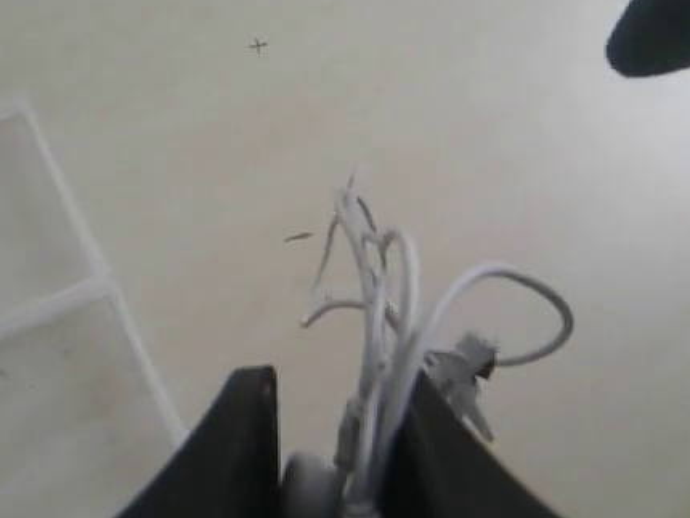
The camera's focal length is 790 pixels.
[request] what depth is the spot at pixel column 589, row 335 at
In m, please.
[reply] 0.411 meters.
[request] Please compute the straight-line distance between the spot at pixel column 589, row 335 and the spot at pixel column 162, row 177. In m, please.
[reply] 0.228 meters.
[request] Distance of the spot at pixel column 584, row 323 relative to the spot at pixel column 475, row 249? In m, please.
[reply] 0.067 meters.
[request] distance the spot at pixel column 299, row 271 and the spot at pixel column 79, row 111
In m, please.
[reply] 0.128 meters.
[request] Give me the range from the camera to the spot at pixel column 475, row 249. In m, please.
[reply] 0.406 meters.
